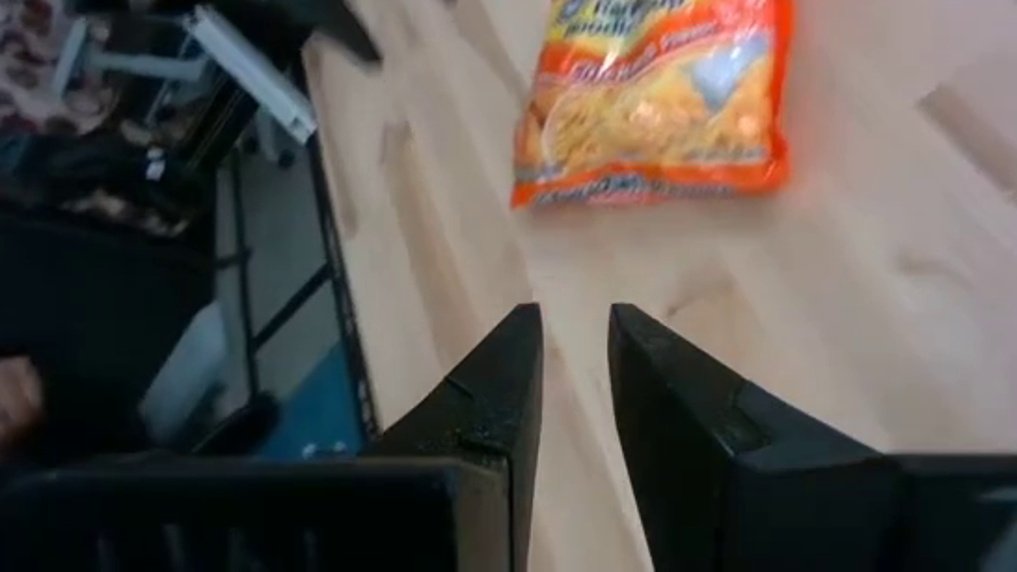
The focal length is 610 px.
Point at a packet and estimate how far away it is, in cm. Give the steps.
Position in the image: (654, 79)
Endpoints: (539, 66), (788, 56)
Apparent span = sqrt((788 - 539)^2 + (66 - 56)^2) = 249 px
True span ≈ 10.8 cm
Distance = focal length * true span / apparent span = 610 * 10.8 / 249 = 26.5 cm
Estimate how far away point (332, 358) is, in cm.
41.6
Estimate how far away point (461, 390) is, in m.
0.072
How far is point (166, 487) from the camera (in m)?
0.034
